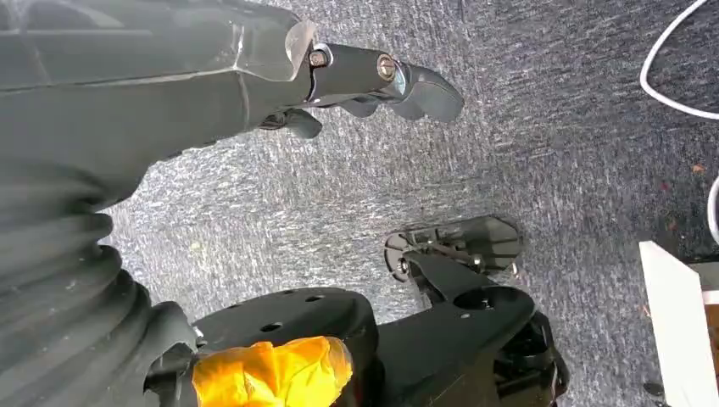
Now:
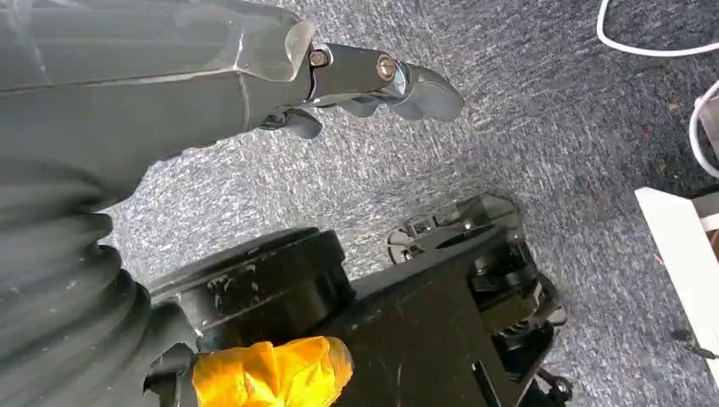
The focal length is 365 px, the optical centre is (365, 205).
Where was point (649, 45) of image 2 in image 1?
[689, 102]
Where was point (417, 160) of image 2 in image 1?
[429, 169]
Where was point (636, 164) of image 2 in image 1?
[647, 217]
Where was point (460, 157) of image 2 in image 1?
[474, 174]
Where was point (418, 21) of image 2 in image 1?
[457, 26]
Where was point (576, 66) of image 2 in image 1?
[610, 107]
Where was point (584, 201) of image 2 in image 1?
[588, 242]
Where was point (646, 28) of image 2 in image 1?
[691, 83]
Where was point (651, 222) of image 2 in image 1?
[648, 278]
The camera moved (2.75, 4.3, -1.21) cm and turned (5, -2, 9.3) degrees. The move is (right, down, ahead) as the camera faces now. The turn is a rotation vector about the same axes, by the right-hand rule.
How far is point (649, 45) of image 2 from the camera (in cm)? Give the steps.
Same point in image 1: (689, 102)
Lens distortion: small
Without the rotation = (689, 102) rotated by (-5, 2, -9.3) degrees = (684, 81)
Shift in y = 81 − 45 = 36 px
Pixels from centre = 81 − 205 = -124 px
Depth = (focal length × move down − pixels from centre × move ahead) / shift = (365 × 4.3 − (-124) × (-1.21)) / 36 = (1569.5 − 150.04) / 36 = 1419.46 / 36 = 39.4 cm
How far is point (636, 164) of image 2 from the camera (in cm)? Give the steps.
Same point in image 1: (647, 217)
Lens distortion: small
Without the rotation = (647, 217) rotated by (-5, 2, -9.3) degrees = (669, 201)
Shift in y = 201 − 164 = 37 px
Pixels from centre = 201 − 205 = -4 px
Depth = (focal length × move down − pixels from centre × move ahead) / shift = (365 × 4.3 − (-4) × (-1.21)) / 37 = (1569.5 − 4.84) / 37 = 1564.66 / 37 = 42.3 cm
